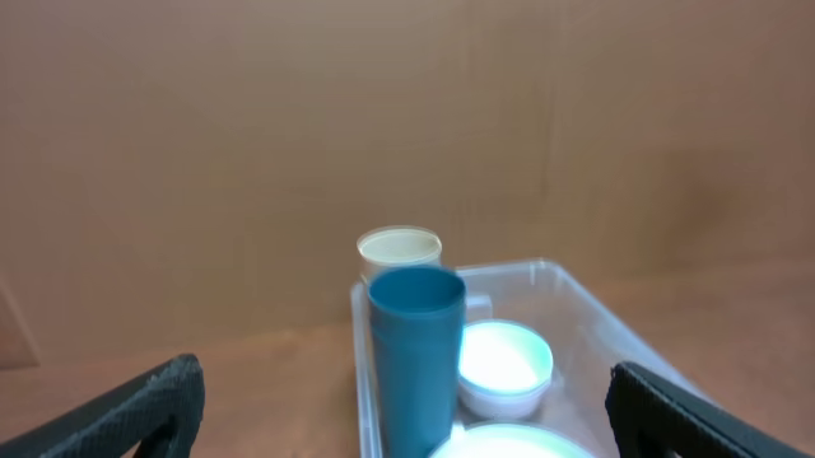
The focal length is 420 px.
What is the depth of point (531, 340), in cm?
51.8
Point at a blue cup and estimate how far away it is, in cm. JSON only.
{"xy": [417, 293], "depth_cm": 40.7}
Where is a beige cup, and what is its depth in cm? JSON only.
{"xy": [397, 246], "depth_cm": 48.5}
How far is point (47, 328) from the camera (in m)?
0.60
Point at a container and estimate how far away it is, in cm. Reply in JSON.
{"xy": [525, 291], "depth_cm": 56.3}
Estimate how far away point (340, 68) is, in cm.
55.7
